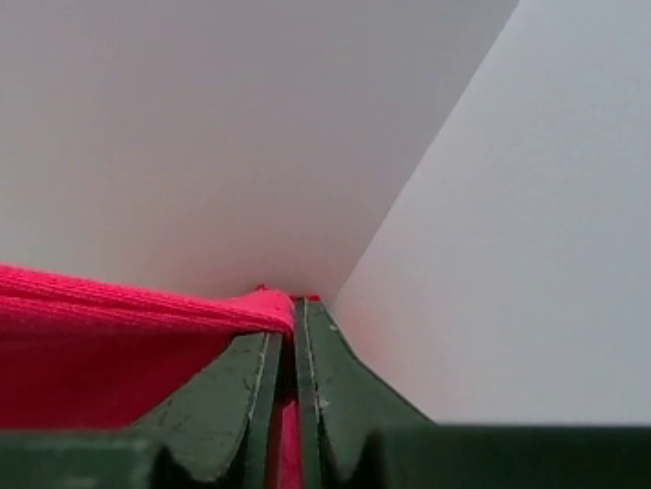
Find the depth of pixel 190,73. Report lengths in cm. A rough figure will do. 68
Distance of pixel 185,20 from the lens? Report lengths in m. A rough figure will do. 0.64
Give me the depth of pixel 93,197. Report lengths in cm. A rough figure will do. 77
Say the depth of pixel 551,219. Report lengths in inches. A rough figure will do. 22
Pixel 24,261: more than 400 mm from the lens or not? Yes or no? yes
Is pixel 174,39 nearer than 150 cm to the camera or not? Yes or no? yes
